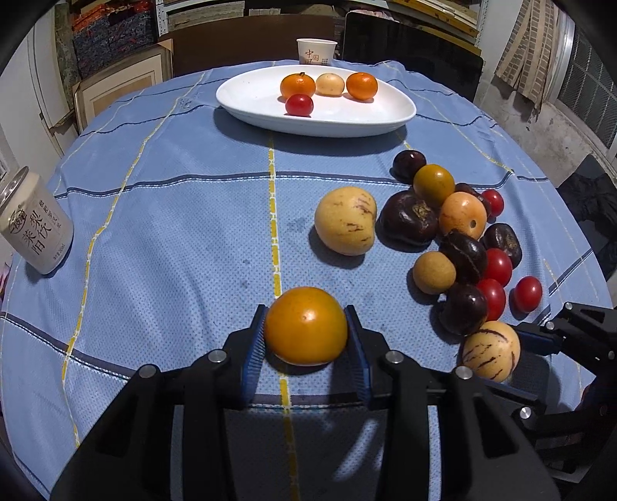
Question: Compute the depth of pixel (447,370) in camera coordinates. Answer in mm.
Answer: 114 millimeters

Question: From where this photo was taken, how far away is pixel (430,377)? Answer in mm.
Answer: 68 millimeters

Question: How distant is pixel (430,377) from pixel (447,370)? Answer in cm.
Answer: 6.7 centimeters

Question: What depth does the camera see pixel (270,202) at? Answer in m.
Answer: 0.175 meters

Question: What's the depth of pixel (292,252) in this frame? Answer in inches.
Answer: 6.0 inches

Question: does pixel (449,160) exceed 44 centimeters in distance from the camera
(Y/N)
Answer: N

